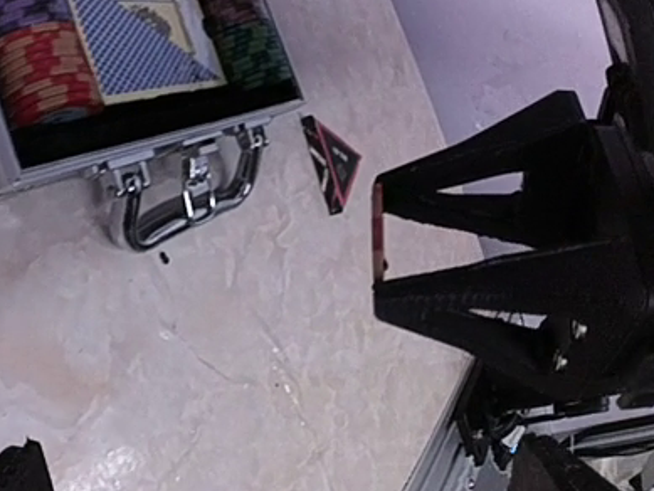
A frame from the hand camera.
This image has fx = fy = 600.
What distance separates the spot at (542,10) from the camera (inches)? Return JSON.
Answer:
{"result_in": 25.3}
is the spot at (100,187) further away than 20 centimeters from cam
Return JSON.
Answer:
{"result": true}
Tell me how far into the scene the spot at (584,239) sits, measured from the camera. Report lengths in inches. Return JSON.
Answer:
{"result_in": 7.7}
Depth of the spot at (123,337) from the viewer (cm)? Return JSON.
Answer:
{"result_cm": 23.4}
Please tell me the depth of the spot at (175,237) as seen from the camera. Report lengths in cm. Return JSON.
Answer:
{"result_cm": 27.4}
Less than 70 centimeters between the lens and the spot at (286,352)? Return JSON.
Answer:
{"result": true}
